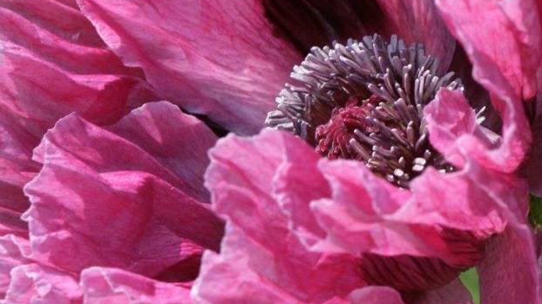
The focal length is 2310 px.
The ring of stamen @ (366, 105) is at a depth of 452mm.
